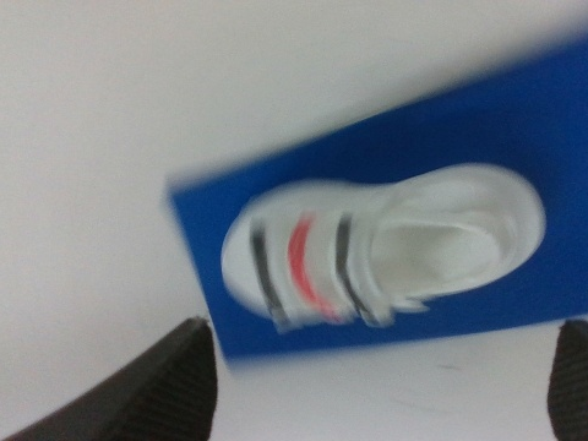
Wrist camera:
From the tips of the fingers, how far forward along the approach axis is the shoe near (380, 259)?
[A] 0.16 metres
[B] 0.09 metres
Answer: [B]
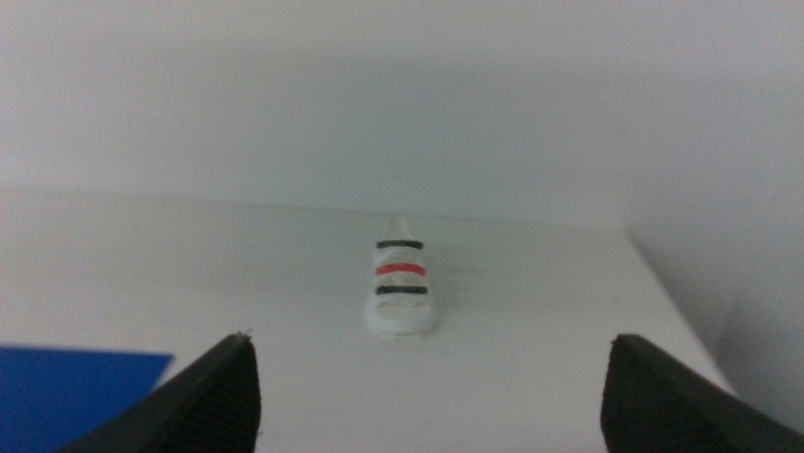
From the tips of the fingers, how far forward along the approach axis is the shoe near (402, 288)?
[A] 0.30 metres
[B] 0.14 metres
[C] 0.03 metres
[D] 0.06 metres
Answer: [A]
